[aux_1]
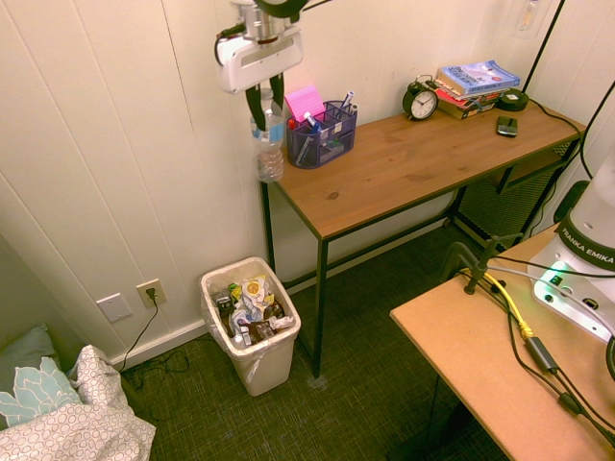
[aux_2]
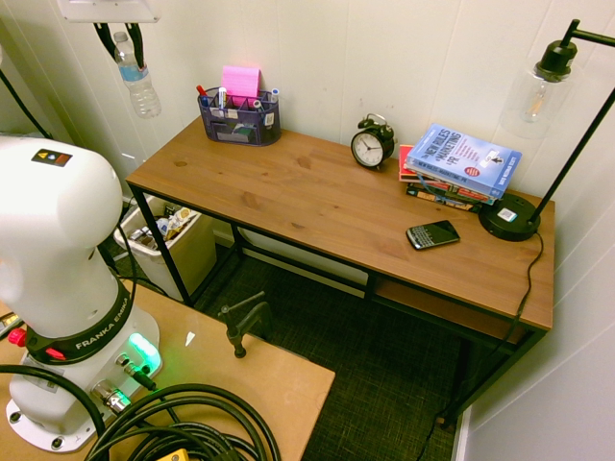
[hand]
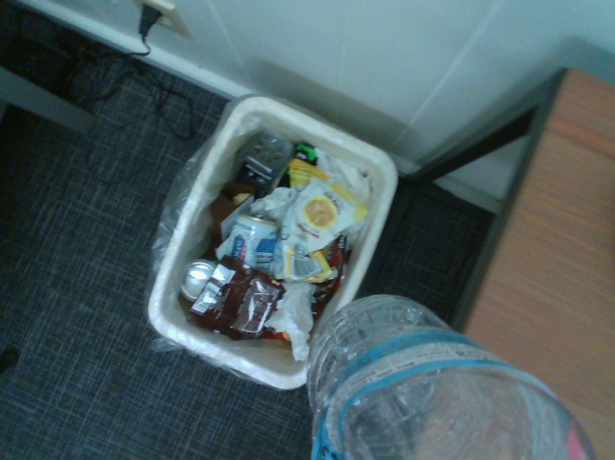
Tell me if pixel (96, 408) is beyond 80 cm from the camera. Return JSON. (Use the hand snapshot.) {"estimate": true}
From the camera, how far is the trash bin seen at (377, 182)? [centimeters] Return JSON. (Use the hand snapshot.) {"estimate_cm": 73.2}
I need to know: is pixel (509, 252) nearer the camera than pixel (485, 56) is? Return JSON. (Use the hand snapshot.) {"estimate": true}
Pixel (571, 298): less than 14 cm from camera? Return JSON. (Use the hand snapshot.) {"estimate": false}
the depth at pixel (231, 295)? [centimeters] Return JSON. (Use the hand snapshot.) {"estimate_cm": 73.5}
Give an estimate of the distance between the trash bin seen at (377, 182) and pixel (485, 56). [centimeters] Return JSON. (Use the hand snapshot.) {"estimate_cm": 27.1}
